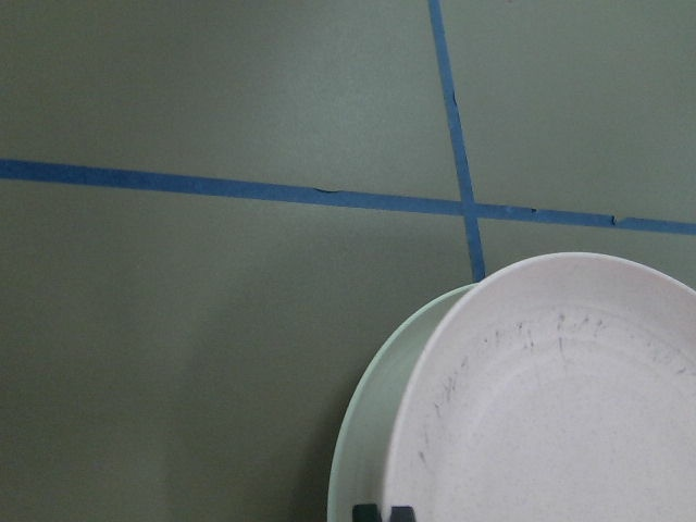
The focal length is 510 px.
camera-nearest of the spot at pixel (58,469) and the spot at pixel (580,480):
the spot at pixel (58,469)
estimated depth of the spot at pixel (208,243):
23 cm
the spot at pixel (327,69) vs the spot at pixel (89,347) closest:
the spot at pixel (89,347)
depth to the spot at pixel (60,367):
20 cm
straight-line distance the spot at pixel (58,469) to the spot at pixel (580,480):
21 cm
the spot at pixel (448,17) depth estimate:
33 cm
